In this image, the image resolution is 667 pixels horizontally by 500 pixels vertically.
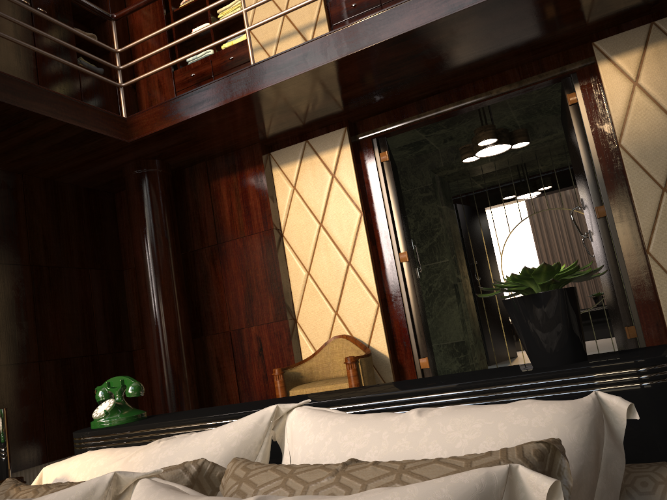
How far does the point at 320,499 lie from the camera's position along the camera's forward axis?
59 centimetres

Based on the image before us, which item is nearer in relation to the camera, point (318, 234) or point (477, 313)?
point (318, 234)

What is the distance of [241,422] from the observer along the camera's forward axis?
1115 millimetres

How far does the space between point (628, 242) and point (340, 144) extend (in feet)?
5.91

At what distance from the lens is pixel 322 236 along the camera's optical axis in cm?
378

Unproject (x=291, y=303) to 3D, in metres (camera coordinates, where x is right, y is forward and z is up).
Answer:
(-0.28, 3.82, -0.35)

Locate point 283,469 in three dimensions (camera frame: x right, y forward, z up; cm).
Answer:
(-7, 80, -30)

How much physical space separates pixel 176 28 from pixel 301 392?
3129 mm

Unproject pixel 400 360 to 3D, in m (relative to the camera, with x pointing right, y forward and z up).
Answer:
(0.42, 3.63, -0.69)

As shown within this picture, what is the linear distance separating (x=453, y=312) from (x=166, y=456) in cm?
410

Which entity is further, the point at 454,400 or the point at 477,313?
the point at 477,313

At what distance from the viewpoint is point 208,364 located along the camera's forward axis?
3.98 metres

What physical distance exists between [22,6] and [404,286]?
2.69 meters

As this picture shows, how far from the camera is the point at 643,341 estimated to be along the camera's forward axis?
308 centimetres

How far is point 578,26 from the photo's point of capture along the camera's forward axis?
308 centimetres

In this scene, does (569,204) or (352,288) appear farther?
(569,204)

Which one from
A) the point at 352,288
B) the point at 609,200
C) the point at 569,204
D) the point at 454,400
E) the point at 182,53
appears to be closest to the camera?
the point at 454,400

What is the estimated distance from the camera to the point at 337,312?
3706 mm

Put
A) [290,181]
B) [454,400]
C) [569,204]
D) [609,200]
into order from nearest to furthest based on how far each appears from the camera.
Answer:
[454,400], [609,200], [290,181], [569,204]

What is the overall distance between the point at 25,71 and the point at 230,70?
1354 mm

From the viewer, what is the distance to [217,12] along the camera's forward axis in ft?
14.8

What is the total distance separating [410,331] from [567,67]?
1805 mm

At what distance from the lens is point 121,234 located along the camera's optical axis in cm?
441
